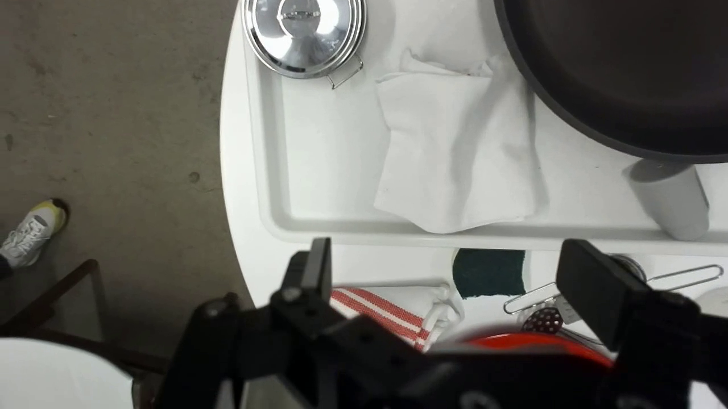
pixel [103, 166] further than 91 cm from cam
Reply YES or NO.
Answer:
YES
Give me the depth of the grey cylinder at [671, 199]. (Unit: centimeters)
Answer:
34.0 cm
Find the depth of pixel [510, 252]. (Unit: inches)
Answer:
15.7 in
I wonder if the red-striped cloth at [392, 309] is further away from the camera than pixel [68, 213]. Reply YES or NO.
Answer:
NO
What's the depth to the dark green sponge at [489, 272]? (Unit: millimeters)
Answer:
409 mm
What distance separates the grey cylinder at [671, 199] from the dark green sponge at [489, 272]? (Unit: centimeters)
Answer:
16.1 cm
